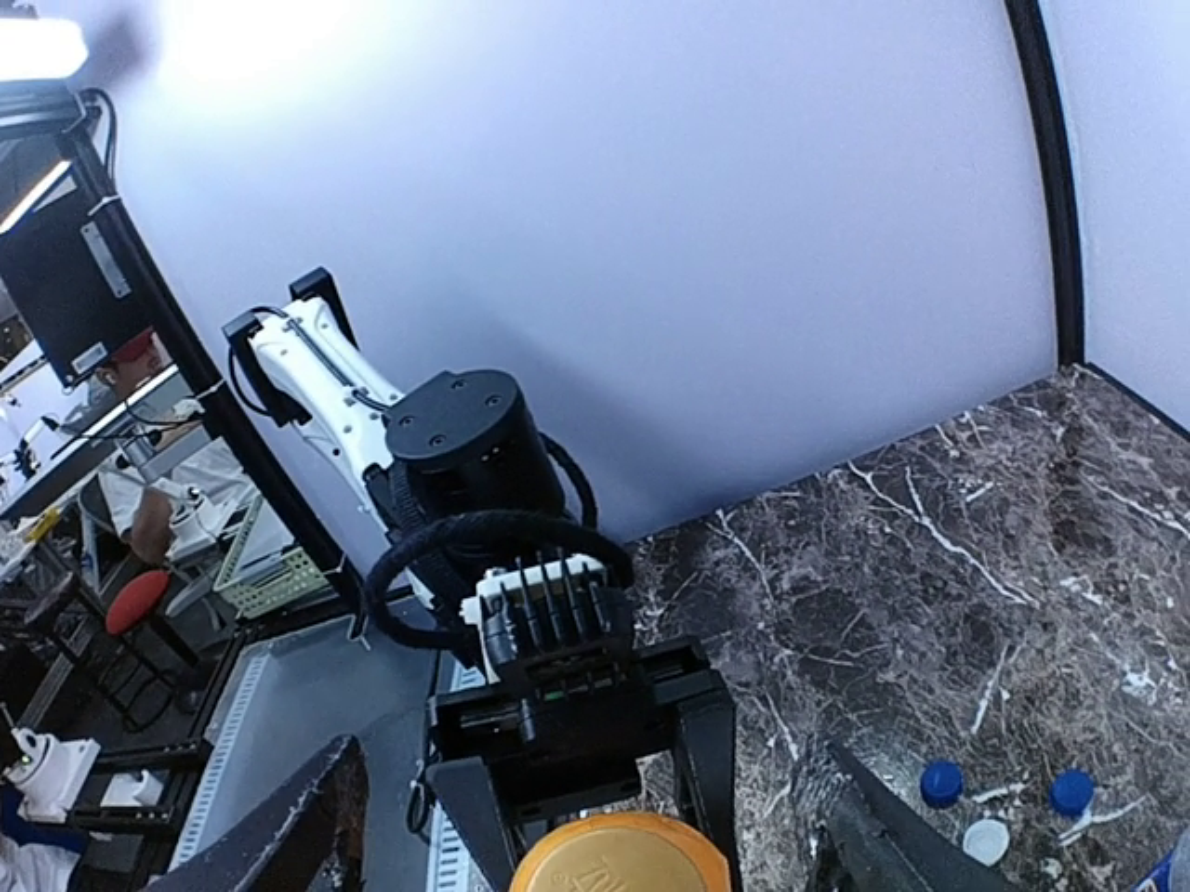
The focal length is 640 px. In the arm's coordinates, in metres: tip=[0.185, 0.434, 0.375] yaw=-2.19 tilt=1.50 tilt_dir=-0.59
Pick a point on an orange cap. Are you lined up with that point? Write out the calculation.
Orange cap: pixel (625, 850)
Where the gripper would land if lowered vertically: (650, 859)
Offset right in the picture ≈ -0.005 m
Offset up in the picture ≈ 0.003 m
Picture right, in the arm's axes = (cos(yaw), sin(yaw)) = (cos(-2.19), sin(-2.19)) = (-0.580, -0.814)
Picture up, in the arm's axes = (-sin(yaw), cos(yaw)) = (0.814, -0.580)
Move = offset right × picture right + offset up × picture up = -0.005 × (-0.580, -0.814) + 0.003 × (0.814, -0.580) = (0.005, 0.002) m
New position = tip + move = (0.185, 0.434) + (0.005, 0.002) = (0.190, 0.436) m
Length of the move = √(0.005² + 0.002²) = 0.005 m
Lined up (within 0.02 m)? 0.005 < 0.02, so yes
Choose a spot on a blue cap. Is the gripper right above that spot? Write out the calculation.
Blue cap: pixel (943, 775)
Where the gripper would land if lowered vertically: (650, 859)
Offset right in the picture ≈ 0.136 m
Offset up in the picture ≈ 0.135 m
Picture right, in the arm's axes = (cos(yaw), sin(yaw)) = (cos(-2.19), sin(-2.19)) = (-0.580, -0.814)
Picture up, in the arm's axes = (-sin(yaw), cos(yaw)) = (0.814, -0.580)
Move = offset right × picture right + offset up × picture up = 0.136 × (-0.580, -0.814) + 0.135 × (0.814, -0.580) = (0.031, -0.189) m
New position = tip + move = (0.185, 0.434) + (0.031, -0.189) = (0.216, 0.245) m
Length of the move = √(0.031² + (-0.189)²) = 0.192 m
Lined up (within 0.02 m)? 0.192 ≥ 0.02, so no
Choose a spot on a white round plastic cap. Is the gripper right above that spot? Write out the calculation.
White round plastic cap: pixel (986, 840)
Where the gripper would land if lowered vertically: (650, 859)
Offset right in the picture ≈ 0.149 m
Offset up in the picture ≈ 0.078 m
Picture right, in the arm's axes = (cos(yaw), sin(yaw)) = (cos(-2.19), sin(-2.19)) = (-0.580, -0.814)
Picture up, in the arm's axes = (-sin(yaw), cos(yaw)) = (0.814, -0.580)
Move = offset right × picture right + offset up × picture up = 0.149 × (-0.580, -0.814) + 0.078 × (0.814, -0.580) = (-0.023, -0.167) m
New position = tip + move = (0.185, 0.434) + (-0.023, -0.167) = (0.162, 0.267) m
Length of the move = √((-0.023)² + (-0.167)²) = 0.169 m
Lined up (within 0.02 m)? 0.169 ≥ 0.02, so no
